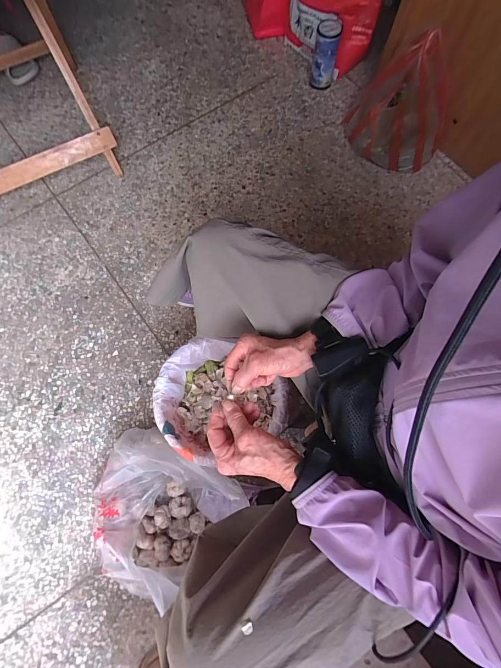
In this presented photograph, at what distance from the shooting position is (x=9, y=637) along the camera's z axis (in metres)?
0.717

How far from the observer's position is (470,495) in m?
0.265

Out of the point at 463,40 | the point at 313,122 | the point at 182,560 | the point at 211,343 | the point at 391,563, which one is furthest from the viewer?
the point at 313,122

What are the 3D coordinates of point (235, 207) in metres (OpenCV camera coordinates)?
(-0.046, -0.380, 1.016)

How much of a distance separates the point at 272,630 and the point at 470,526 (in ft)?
0.702

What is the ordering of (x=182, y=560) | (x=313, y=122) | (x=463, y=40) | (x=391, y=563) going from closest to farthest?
(x=391, y=563) < (x=182, y=560) < (x=463, y=40) < (x=313, y=122)

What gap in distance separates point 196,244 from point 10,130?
1.140 metres

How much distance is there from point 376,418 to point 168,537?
570mm

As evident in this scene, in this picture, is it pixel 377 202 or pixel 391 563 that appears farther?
pixel 377 202

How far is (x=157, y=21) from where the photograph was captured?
1.275 m

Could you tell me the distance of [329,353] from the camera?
410mm

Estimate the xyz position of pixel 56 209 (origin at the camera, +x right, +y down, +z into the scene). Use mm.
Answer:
(-584, -374, 1013)

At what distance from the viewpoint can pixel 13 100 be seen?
1.154 metres

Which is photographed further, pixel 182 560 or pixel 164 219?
pixel 164 219

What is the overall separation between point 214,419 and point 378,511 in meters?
0.219

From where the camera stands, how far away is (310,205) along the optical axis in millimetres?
1018

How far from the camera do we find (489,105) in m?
0.904

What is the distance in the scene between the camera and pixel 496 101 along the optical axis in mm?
873

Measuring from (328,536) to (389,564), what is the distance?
2.59 inches

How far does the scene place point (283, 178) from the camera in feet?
3.420

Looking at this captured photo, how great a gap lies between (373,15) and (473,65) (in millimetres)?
397

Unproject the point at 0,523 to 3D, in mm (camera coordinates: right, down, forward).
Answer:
(-577, 437, 778)

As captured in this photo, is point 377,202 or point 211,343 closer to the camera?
point 211,343
